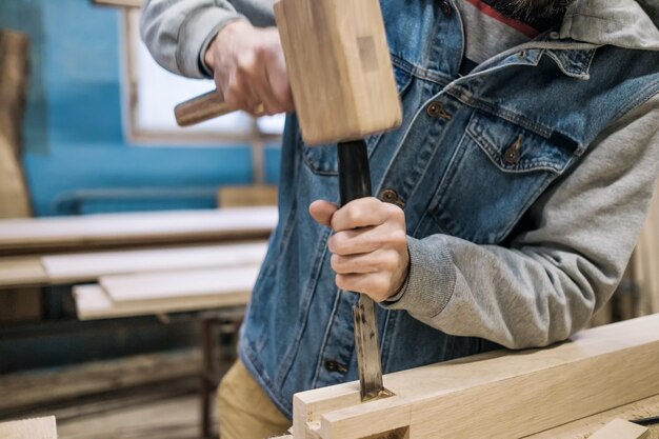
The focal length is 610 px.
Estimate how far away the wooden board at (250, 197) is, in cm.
372.5
